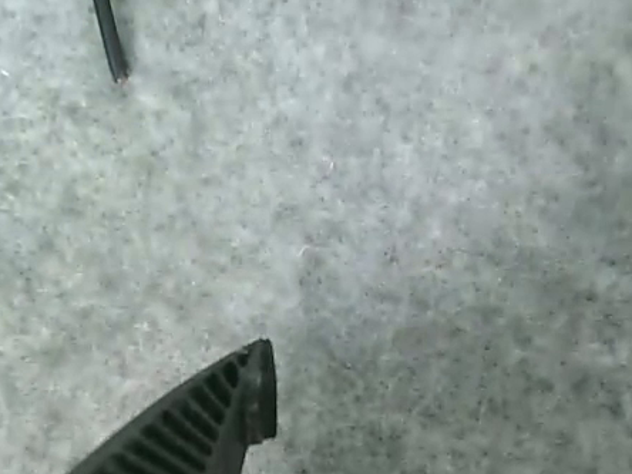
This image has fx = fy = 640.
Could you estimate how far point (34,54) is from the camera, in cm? 15.2 cm
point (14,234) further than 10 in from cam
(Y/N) N
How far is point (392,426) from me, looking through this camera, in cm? 13.6 cm
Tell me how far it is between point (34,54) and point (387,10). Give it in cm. 8.2 cm
